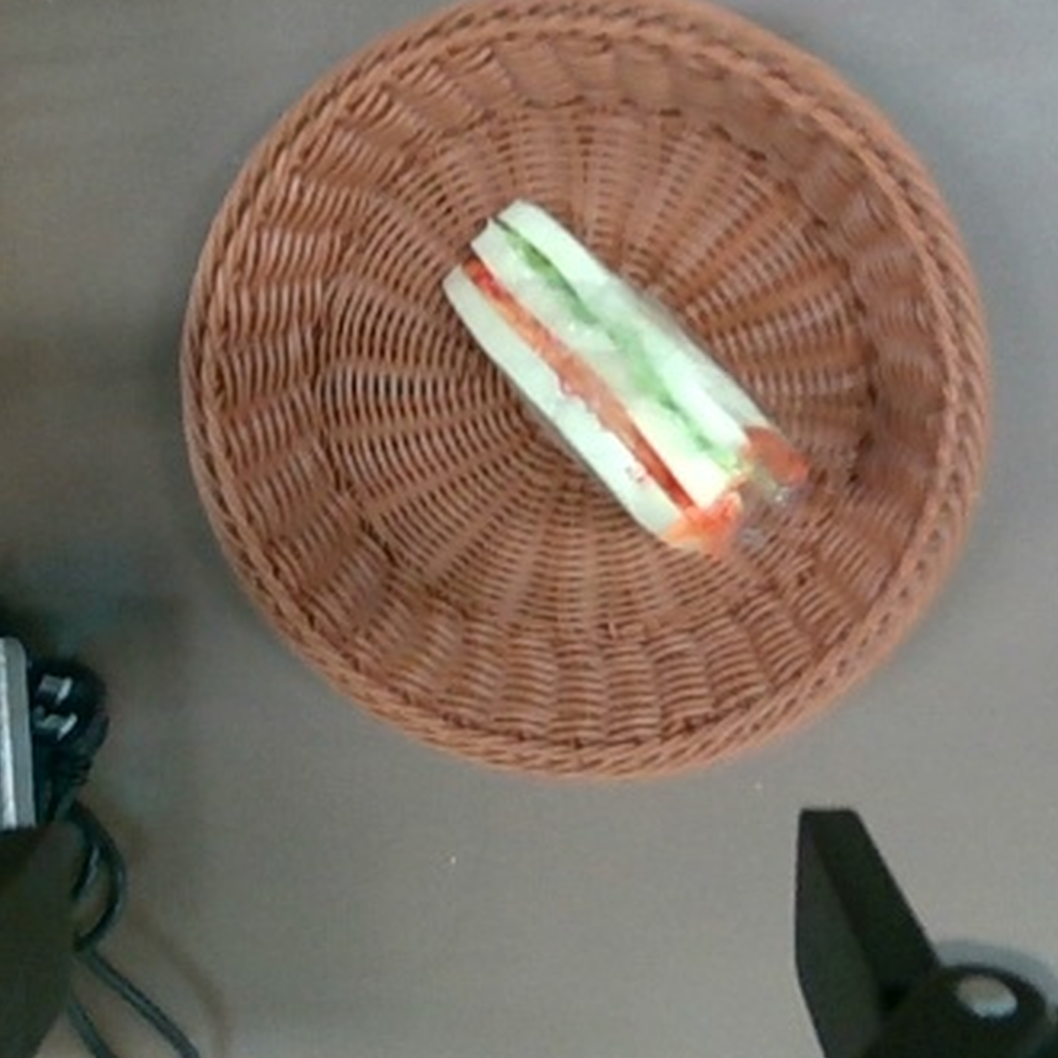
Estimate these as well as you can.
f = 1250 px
**Question:** The sandwich seen at <617, 376> width? Round it.
**Answer:** 0.05 metres

**Question:** What's the distance to the basket seen at <325, 549> from the camera position? Round it.
**Answer:** 0.50 metres

**Question:** Let me know the depth of the sandwich seen at <617, 376>. Round it.
**Answer:** 0.40 metres

